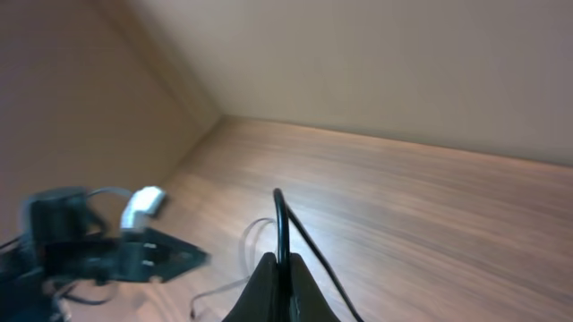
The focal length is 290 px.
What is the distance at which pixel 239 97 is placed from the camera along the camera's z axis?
0.98 meters

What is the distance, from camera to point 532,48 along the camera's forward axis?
1.313 feet

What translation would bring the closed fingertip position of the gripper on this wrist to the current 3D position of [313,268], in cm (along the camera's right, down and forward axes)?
(5.9, 17.7, 47.1)

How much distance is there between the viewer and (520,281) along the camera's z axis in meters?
0.42

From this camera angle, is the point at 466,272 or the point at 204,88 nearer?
the point at 466,272

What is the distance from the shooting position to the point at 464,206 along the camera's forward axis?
1.704 ft

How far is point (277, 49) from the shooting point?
697 mm

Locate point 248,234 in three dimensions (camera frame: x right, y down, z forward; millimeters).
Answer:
(-84, 177, 693)

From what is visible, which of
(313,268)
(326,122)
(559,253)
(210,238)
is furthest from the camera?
(326,122)

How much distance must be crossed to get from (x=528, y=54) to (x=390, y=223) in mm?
342

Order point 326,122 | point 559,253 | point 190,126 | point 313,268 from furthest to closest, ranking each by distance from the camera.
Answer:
1. point 190,126
2. point 326,122
3. point 313,268
4. point 559,253

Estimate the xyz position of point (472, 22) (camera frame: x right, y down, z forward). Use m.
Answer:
(0.273, -0.200, 0.416)

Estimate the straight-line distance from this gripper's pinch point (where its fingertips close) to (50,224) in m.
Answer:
0.39

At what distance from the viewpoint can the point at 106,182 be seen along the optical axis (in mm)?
898

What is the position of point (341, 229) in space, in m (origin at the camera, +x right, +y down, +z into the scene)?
(0.119, 0.142, 0.596)

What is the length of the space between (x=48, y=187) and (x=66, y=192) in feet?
1.88

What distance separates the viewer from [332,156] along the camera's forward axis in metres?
0.74

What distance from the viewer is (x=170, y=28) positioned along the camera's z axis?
885 mm

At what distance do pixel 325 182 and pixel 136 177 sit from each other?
0.64 m

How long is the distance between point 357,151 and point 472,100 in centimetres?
26.9

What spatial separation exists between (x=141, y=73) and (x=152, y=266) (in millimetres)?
757

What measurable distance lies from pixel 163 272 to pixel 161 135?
2.377 feet

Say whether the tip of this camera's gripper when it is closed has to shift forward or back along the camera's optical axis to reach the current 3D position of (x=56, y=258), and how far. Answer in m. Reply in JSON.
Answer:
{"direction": "forward", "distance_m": 0.260}

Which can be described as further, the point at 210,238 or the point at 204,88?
the point at 204,88

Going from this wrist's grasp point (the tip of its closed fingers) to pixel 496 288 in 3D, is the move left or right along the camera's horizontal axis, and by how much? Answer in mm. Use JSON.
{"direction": "right", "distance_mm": 313}

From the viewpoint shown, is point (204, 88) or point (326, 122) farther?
point (204, 88)

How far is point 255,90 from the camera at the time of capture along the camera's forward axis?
0.89 metres
